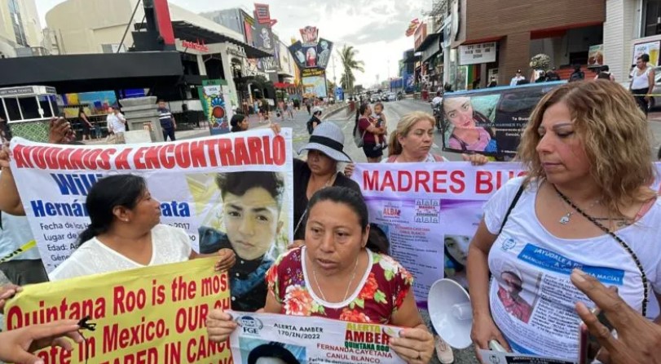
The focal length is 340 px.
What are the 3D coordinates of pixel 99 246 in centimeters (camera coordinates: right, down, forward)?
(-125, 35, 184)

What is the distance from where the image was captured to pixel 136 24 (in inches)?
329

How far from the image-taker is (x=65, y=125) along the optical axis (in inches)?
123

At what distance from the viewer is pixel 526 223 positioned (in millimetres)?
1387

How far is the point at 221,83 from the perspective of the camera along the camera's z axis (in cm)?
1460

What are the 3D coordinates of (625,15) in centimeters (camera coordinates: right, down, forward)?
(1405, -790, 1630)

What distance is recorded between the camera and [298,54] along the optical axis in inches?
2047

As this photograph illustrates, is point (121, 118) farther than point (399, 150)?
Yes

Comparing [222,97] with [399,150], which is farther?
[222,97]

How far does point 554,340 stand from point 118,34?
142 ft

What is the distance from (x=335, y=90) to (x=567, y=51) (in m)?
47.0

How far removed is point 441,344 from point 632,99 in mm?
2070

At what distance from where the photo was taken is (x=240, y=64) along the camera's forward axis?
35906 millimetres

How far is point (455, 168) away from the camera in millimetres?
2551

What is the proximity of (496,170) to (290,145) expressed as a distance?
1493 millimetres

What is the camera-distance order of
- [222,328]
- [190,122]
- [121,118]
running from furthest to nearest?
[190,122] → [121,118] → [222,328]

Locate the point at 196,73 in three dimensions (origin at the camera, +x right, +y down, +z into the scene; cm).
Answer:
(-1230, -988, 3130)

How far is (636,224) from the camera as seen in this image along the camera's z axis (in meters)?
1.18

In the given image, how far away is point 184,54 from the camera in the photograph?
90.0 ft

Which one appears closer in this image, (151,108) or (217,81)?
(151,108)

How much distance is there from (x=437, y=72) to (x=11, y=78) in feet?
145

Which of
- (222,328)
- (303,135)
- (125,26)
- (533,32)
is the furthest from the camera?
(125,26)

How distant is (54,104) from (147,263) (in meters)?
19.5
